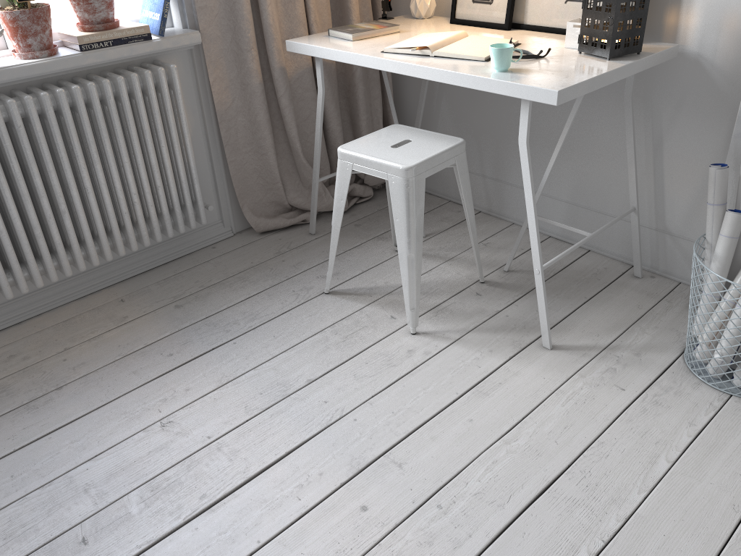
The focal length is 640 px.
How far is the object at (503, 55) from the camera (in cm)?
171.2
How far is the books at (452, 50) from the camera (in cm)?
198.2
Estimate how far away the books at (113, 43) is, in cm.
210.2
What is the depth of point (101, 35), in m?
2.07
